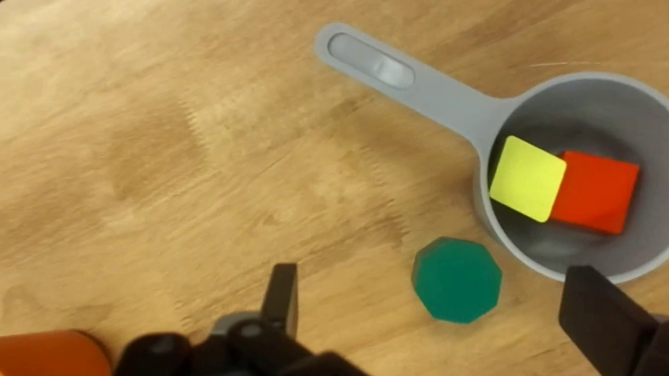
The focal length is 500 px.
### Tell me how far into the scene the orange block at pixel (594, 197) sits, measured from the camera. Give it in inches. Use a full sentence.
The camera is separated from the orange block at pixel (594, 197) by 8.8 inches.

### I'm curious how wide the green block at pixel (456, 270) is. Give it in inches. Use a full sentence.
A grasp on the green block at pixel (456, 270) requires a jaw opening of about 1.5 inches.

### Would a 0.5 inches slot accommodate the yellow block at pixel (527, 178) widthwise?
No

### Does the orange block at pixel (594, 197) stretch wider than 2.8 inches?
No

### Let me check the distance from the handle at pixel (456, 105) to the green block at pixel (456, 270). Give it in inches. Use a full sentence.
Between the handle at pixel (456, 105) and the green block at pixel (456, 270), the distance is 2.8 inches.

